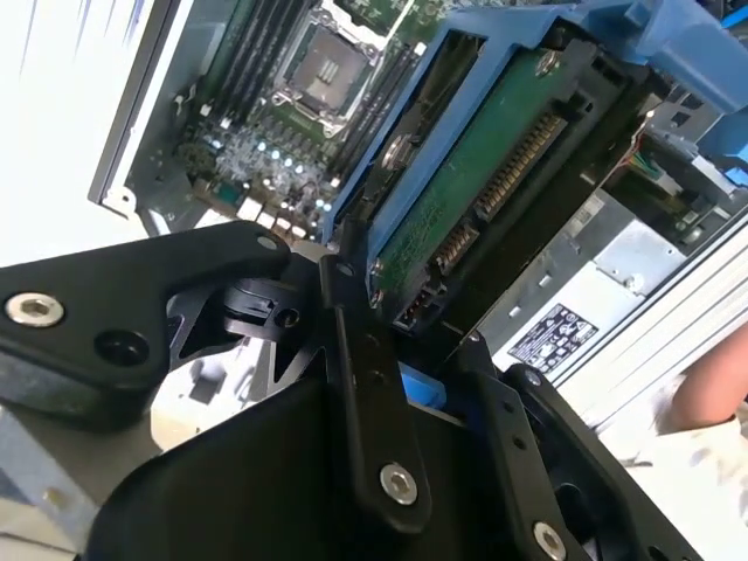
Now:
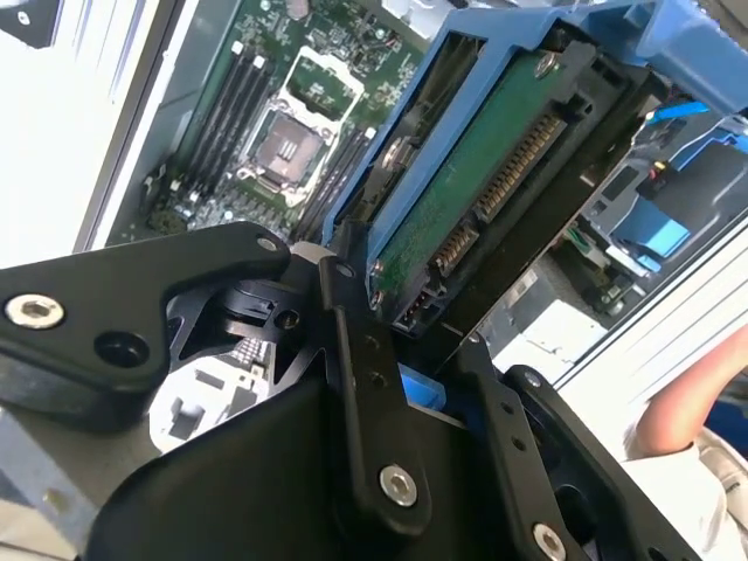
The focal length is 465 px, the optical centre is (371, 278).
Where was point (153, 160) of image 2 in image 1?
[183, 78]
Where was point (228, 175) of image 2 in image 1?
[262, 101]
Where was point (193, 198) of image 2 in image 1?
[224, 125]
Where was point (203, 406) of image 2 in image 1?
[226, 368]
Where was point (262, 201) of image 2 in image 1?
[298, 131]
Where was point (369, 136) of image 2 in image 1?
[419, 54]
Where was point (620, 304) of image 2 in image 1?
[696, 231]
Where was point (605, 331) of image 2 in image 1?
[684, 258]
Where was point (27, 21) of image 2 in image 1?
out of view
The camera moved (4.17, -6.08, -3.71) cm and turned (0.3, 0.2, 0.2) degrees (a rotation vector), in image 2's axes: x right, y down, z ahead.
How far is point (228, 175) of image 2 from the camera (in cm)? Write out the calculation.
In image 1: (262, 101)
Lens distortion: small
With the camera's turn undone = (262, 101) rotated by (-0.3, -0.2, -0.2) degrees = (260, 104)
Parallax in y = 104 - 175 = -71 px
Pixels from centre = 104 - 278 = -174 px
Depth = (focal length * move down - pixels from centre * move ahead) / parallax = (465 * (-6.08) - (-174) * (-3.71)) / (-71) = (-2827.2 - 645.54) / (-71) = -3472.74 / (-71) = 48.9 cm
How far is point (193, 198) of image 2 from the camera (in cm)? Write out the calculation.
In image 1: (224, 125)
Lens distortion: small
With the camera's turn undone = (224, 125) rotated by (-0.3, -0.2, -0.2) degrees = (222, 128)
Parallax in y = 128 - 198 = -70 px
Pixels from centre = 128 - 278 = -150 px
Depth = (focal length * move down - pixels from centre * move ahead) / parallax = (465 * (-6.08) - (-150) * (-3.71)) / (-70) = (-2827.2 - 556.5) / (-70) = -3383.7 / (-70) = 48.3 cm
